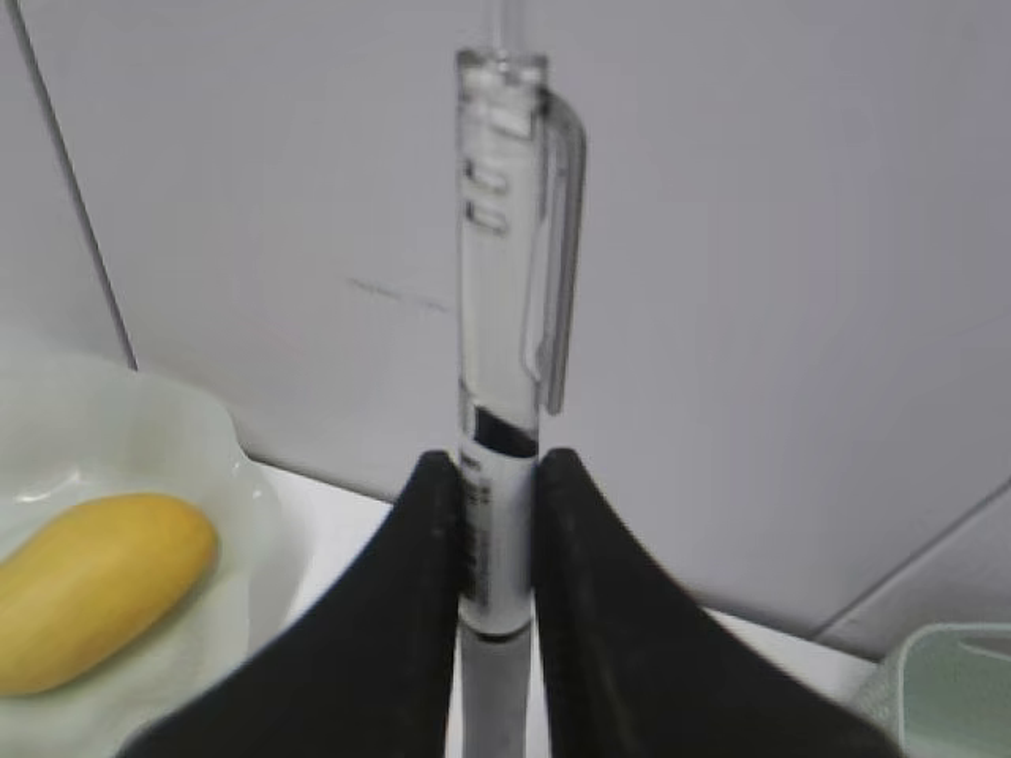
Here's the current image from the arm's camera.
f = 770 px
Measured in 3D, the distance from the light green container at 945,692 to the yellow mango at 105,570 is thirty-nine centimetres.
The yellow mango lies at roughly thirty-five centimetres from the camera.
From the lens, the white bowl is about forty-two centimetres away.
